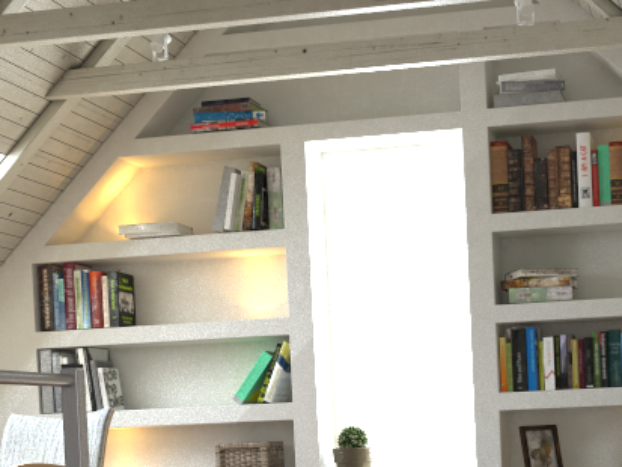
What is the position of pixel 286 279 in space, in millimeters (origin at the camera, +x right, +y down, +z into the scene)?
(-90, 175, 5098)

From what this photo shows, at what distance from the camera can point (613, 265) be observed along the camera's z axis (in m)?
4.93

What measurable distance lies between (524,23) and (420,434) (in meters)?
1.70

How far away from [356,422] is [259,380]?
1.38ft

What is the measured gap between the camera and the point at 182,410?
5.16 metres

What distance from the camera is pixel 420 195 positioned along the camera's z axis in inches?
211

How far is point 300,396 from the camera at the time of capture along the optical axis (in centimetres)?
502

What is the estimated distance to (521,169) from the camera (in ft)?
16.1

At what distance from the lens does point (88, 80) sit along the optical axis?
484cm

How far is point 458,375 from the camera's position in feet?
16.9

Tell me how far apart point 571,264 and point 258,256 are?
1241mm

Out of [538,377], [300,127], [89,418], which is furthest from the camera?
[300,127]

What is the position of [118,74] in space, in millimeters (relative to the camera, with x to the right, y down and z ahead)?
(-643, -522, 4804)

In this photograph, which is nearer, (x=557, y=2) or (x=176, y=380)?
(x=557, y=2)

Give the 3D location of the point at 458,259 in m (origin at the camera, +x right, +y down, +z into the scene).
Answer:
(0.57, 0.10, 5.21)

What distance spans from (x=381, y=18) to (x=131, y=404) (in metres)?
1.81

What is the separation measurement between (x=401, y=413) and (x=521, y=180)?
1063 millimetres

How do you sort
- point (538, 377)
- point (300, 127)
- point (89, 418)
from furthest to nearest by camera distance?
point (300, 127), point (538, 377), point (89, 418)

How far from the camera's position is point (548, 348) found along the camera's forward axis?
15.7 ft

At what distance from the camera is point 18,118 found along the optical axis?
15.9ft

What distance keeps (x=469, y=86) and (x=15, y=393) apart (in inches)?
83.9

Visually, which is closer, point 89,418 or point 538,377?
point 89,418

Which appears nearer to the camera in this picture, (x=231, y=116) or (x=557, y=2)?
(x=557, y=2)
